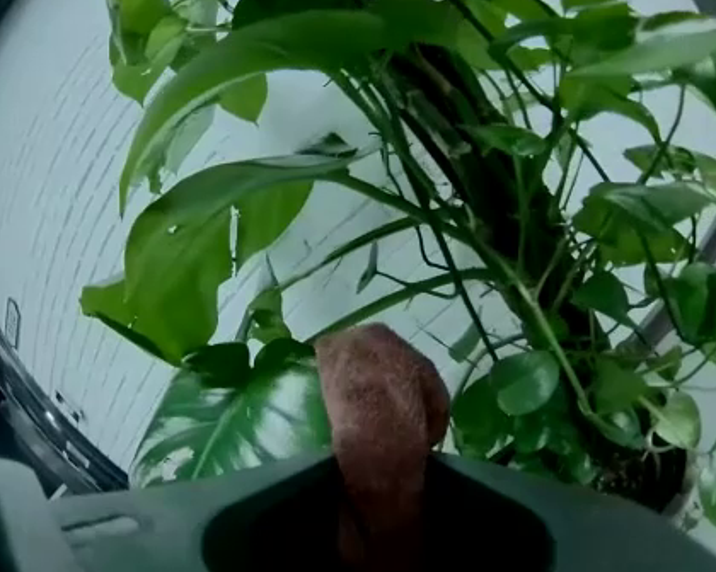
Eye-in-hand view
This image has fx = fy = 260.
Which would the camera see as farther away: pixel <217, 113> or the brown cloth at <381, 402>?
pixel <217, 113>
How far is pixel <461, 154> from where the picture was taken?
around 0.197 meters
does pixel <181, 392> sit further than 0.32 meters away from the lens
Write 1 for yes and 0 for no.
0
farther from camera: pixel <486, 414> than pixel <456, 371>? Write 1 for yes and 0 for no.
0
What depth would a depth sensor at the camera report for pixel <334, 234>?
around 0.556 meters
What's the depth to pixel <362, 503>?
around 0.061 meters
